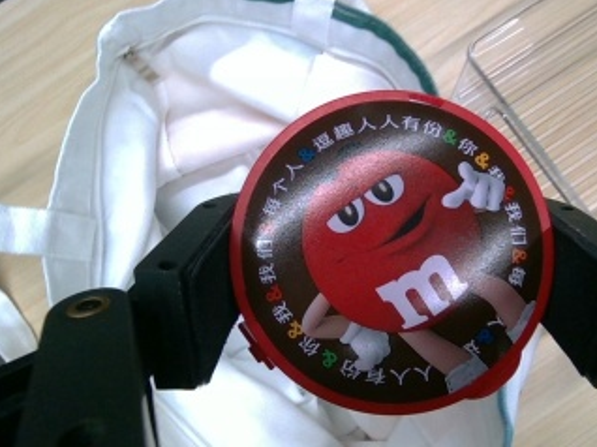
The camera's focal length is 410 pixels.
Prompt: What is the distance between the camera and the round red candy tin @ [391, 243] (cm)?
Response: The round red candy tin @ [391, 243] sits about 8.3 centimetres away.

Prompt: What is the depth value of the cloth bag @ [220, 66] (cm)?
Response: Close to 26.8 centimetres.

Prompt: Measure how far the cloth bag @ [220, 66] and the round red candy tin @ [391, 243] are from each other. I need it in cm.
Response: Roughly 23.5 centimetres.

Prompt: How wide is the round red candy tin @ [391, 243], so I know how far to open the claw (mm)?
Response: Maybe 67 millimetres.

